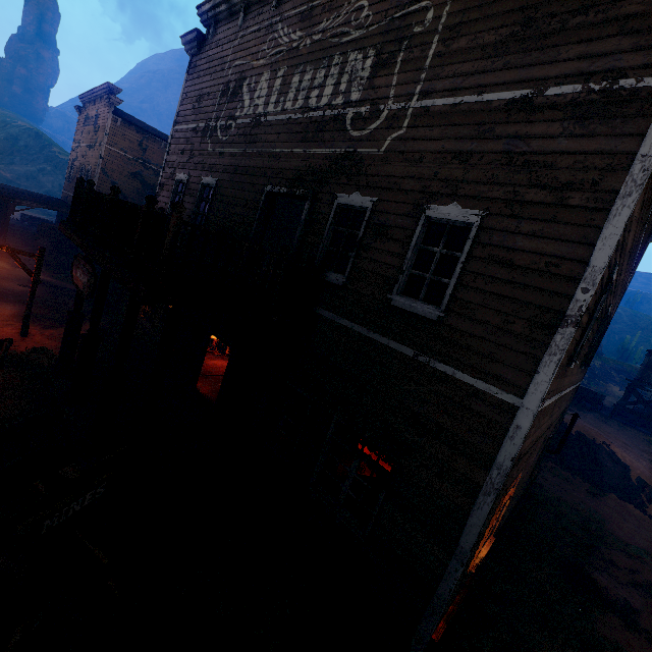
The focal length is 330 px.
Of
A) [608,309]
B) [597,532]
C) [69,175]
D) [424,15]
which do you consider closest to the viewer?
[424,15]

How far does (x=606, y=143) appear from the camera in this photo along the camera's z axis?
393 cm

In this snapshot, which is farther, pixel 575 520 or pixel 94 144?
pixel 94 144

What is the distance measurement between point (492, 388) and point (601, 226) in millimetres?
2336

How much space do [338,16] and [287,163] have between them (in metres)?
3.23

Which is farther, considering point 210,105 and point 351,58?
point 210,105

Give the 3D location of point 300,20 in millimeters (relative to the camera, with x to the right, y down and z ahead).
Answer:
(-639, -7509, 8023)

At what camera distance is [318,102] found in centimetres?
730

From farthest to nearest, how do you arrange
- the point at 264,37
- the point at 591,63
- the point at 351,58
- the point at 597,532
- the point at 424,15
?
the point at 597,532 → the point at 264,37 → the point at 351,58 → the point at 424,15 → the point at 591,63

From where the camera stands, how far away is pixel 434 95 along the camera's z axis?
5.48 metres

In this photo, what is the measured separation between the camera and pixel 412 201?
5.52 m

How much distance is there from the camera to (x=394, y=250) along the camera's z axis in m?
5.64

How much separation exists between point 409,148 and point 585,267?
134 inches

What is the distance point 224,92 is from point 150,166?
18083 mm

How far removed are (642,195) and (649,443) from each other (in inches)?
1176

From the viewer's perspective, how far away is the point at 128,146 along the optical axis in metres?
23.1

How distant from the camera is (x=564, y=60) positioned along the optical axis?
4.30 metres

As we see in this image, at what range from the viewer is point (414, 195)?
18.1ft

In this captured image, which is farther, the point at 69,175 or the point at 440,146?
the point at 69,175

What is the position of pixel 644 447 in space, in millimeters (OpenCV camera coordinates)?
(22385, 8560, 22922)

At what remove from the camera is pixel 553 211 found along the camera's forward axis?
4203 millimetres

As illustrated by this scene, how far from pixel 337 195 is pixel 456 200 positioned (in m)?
2.47

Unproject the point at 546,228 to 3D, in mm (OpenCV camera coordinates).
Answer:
(2865, -1264, 4234)
